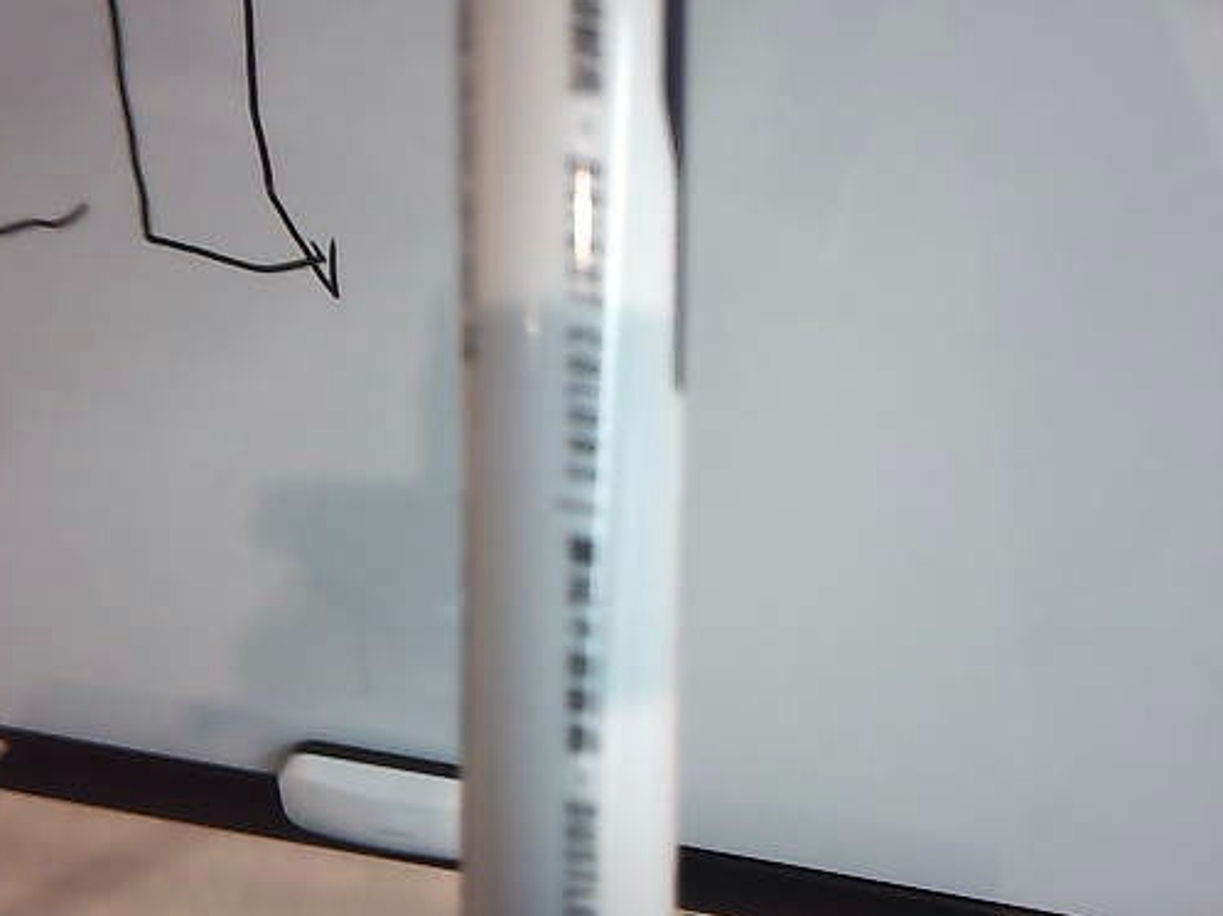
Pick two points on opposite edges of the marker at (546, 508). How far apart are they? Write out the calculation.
True size ≈ 1.4 cm
Endpoints: (468, 508), (680, 508)
Apparent size = 680 - 468 = 212 px
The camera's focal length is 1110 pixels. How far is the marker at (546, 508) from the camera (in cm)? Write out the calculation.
Depth = focal length · true size / apparent size = 1110 · 1.4 / 212 = 7.3 cm
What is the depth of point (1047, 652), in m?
0.49
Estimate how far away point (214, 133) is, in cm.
34.6
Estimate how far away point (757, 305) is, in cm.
36.8
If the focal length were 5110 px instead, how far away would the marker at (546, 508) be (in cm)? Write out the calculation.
Depth = focal length · true size / apparent size = 5110 · 1.4 / 212 = 33.7 cm
